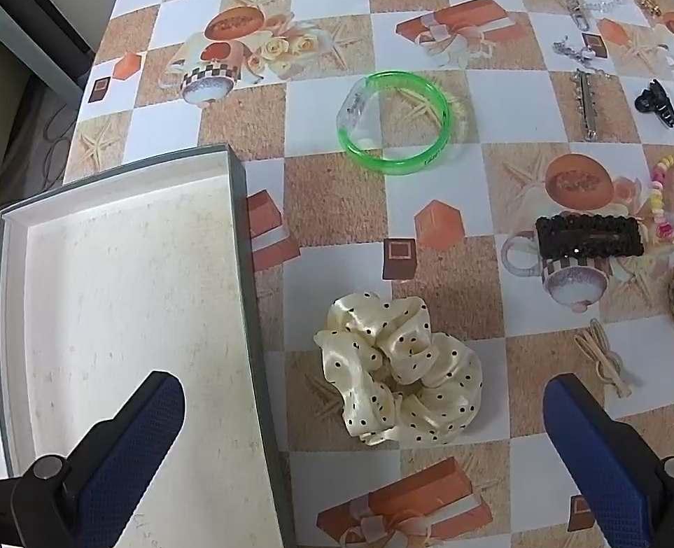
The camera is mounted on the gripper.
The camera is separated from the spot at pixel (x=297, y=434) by 0.25 meters.
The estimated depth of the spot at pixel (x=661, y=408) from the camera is 0.22 meters.
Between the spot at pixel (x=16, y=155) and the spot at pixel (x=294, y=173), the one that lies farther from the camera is the spot at pixel (x=16, y=155).
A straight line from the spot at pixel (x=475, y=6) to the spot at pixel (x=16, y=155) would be 1.33 meters long.
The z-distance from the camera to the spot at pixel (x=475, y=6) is 0.29 meters.
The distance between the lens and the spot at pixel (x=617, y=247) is 0.24 meters.
